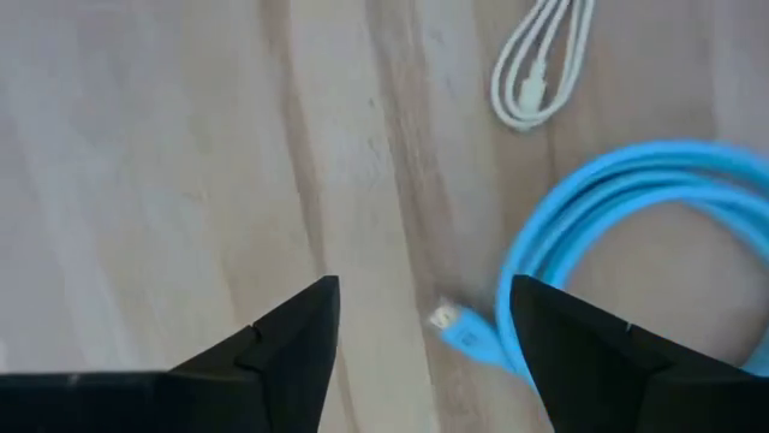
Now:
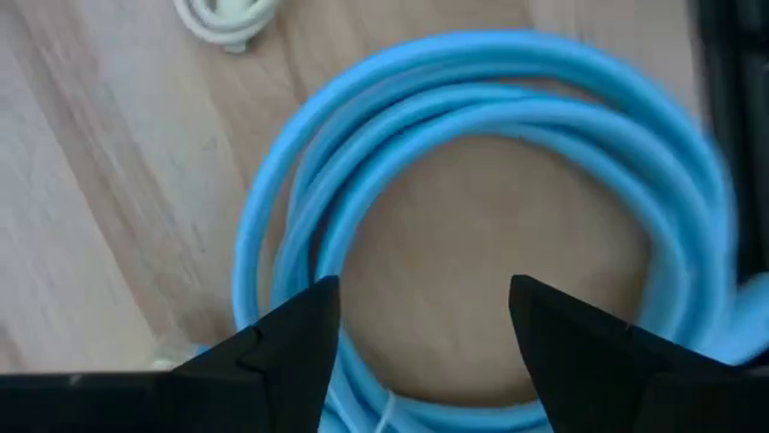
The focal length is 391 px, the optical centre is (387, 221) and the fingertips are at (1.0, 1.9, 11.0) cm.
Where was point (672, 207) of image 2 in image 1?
out of view
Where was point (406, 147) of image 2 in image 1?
[621, 205]
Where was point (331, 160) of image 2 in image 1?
[568, 209]
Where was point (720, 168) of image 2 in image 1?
out of view
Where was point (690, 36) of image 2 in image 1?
out of view
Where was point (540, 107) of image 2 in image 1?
[713, 191]
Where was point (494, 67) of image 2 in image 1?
[686, 162]
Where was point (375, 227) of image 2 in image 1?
[593, 263]
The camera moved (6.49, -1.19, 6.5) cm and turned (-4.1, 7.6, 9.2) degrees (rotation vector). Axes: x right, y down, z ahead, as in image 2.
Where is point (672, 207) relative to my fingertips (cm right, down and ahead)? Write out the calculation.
Same point in image 1: out of view, so can't triangulate
Estimated depth ≈ 10.5 cm
Right of the camera = (x - centre x) × depth / focal length = (672 - 387) × 10.5 / 391 = 7.7 cm
Down from the camera = (y - centre y) × depth / focal length = (207 - 221) × 10.5 / 391 = -0.4 cm
Offset = (right, down, depth) - fingertips = (7.7, -0.4, 10.5) - (1.0, 1.9, 11.0) = (6.7, -2.3, -0.5) cm
Would closing now pinch that exact spot? no
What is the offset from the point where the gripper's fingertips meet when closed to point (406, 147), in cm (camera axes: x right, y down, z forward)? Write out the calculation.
Same point in image 1: (621, 205)
Lens distortion: small
With the camera's turn undone = (621, 205) rotated by (4.1, -7.6, -9.2) degrees = (550, 148)
Shift in x = 550 - 406 = 144 px
Pixels from centre = 550 - 387 = 163 px
Depth = (focal length × move right - pixels from centre × move ahead) / shift = (391 × 6.49 - 163 × 6.5) / 144 = (2537.59 - 1059.5) / 144 = 1478.09 / 144 = 10.3 cm
Right of the camera = (x - centre x) × depth / focal length = (406 - 387) × 10.3 / 391 = 0.5 cm
Down from the camera = (y - centre y) × depth / focal length = (147 - 221) × 10.3 / 391 = -1.9 cm
Offset = (right, down, depth) - fingertips = (0.5, -1.9, 10.3) - (1.0, 1.9, 11.0) = (-0.5, -3.8, -0.7) cm
Would closing now pinch that exact spot? no
